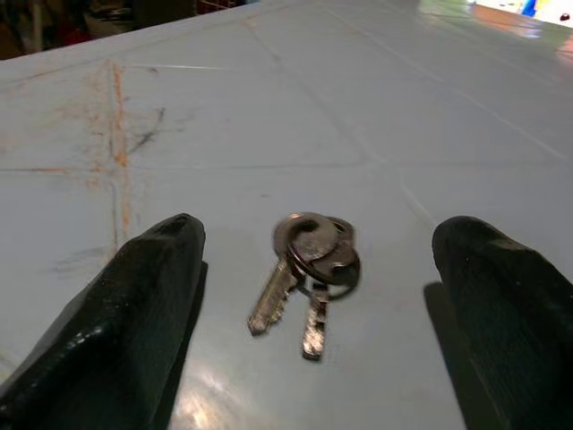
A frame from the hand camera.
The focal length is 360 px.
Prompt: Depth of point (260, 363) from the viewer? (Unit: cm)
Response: approx. 9 cm

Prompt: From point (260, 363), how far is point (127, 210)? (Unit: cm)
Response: approx. 7 cm

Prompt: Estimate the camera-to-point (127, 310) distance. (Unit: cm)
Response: approx. 6 cm

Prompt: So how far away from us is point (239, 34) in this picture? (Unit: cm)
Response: approx. 29 cm

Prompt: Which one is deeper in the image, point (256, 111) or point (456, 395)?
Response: point (256, 111)

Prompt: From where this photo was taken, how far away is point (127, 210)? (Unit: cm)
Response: approx. 12 cm

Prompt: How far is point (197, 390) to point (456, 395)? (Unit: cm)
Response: approx. 6 cm

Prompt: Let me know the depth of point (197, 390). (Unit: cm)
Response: approx. 8 cm

